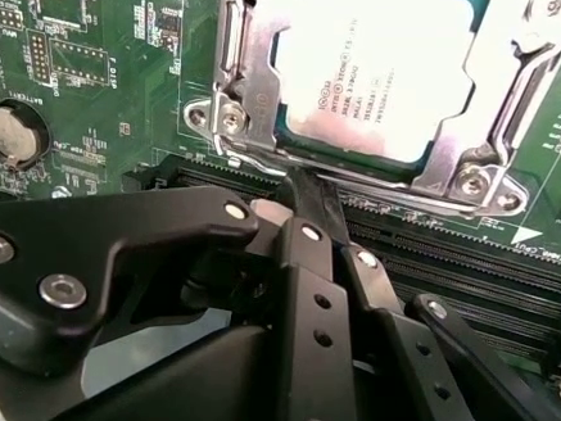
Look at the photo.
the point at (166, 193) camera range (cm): 10.5
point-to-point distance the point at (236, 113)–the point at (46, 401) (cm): 9.8
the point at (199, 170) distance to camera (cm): 16.4
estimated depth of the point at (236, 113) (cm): 14.6
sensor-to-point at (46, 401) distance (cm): 6.6
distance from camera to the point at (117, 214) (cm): 9.1
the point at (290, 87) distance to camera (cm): 13.7
